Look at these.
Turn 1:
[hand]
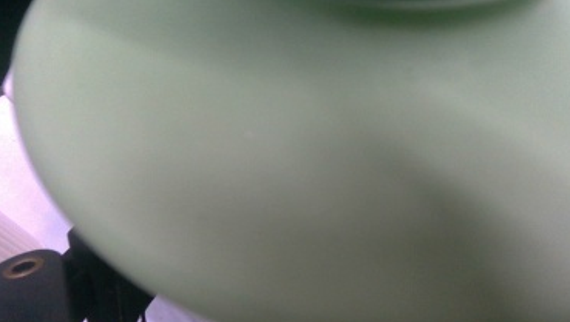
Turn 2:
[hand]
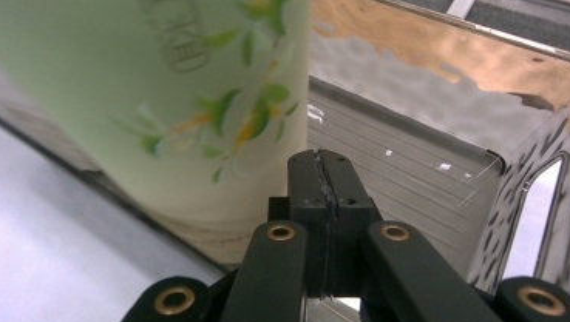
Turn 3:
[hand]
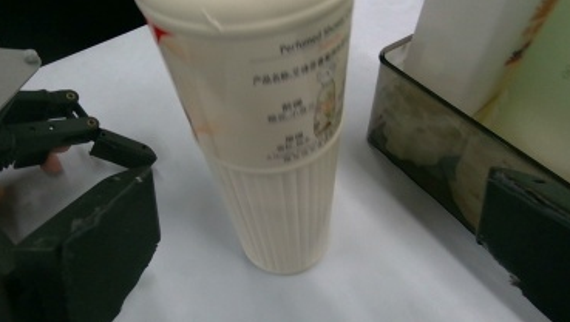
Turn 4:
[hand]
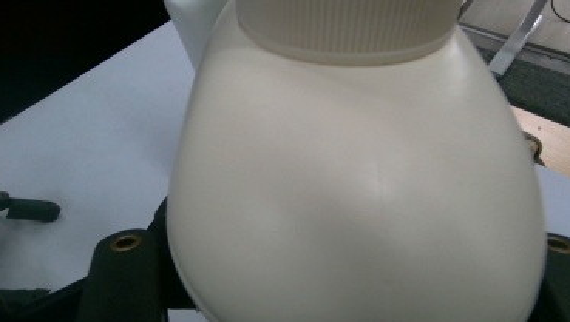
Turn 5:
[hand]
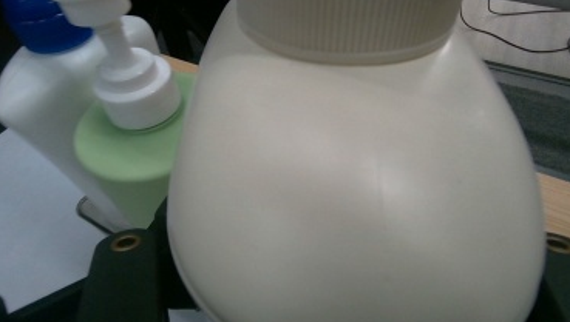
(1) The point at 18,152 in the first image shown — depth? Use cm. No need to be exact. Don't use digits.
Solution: Thirty-three centimetres.
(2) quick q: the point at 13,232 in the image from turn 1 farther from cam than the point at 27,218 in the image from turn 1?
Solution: No.
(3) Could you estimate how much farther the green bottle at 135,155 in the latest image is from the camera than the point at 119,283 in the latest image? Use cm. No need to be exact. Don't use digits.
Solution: Nine centimetres.
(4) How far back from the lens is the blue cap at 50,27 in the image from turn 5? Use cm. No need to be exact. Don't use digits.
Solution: Seventeen centimetres.
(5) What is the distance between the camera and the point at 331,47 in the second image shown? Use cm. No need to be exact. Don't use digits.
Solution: Twenty-one centimetres.
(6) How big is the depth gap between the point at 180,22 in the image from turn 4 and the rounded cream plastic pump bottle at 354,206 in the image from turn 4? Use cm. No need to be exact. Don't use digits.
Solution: Sixteen centimetres.
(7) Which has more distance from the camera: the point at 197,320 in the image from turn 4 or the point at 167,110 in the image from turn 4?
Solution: The point at 167,110 in the image from turn 4.
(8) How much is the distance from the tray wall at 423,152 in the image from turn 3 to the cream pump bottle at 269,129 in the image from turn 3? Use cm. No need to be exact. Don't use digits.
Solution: Thirteen centimetres.
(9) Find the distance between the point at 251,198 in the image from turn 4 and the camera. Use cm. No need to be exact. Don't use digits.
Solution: Six centimetres.
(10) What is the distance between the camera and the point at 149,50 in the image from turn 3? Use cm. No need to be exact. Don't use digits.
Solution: Thirty-four centimetres.
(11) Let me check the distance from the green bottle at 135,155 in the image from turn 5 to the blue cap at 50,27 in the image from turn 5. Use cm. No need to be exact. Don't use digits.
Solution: Eight centimetres.
